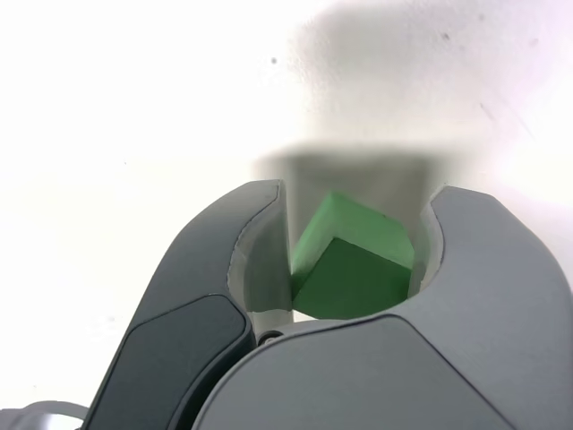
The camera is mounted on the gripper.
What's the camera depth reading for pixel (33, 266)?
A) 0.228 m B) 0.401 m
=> A) 0.228 m
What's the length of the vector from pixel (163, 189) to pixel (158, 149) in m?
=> 0.023 m
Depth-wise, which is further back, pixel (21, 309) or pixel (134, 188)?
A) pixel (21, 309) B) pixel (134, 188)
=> A) pixel (21, 309)
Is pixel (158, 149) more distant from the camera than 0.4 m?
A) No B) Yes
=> A) No
